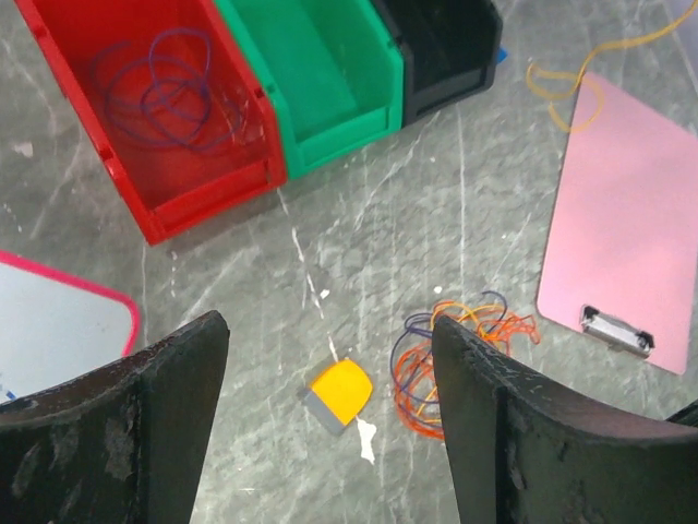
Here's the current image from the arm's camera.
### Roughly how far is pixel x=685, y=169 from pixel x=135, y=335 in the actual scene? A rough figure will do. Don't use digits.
Six hundred fifty-nine millimetres

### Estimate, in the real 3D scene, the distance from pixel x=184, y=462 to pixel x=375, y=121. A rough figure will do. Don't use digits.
Three hundred fifty-two millimetres

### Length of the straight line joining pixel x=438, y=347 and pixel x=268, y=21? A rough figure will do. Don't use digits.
Four hundred four millimetres

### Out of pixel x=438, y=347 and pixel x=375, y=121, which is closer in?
Pixel x=438, y=347

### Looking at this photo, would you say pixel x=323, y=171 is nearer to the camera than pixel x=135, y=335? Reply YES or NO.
NO

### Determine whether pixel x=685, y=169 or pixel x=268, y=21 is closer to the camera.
Pixel x=268, y=21

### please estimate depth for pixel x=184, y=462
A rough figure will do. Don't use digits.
One hundred nine millimetres

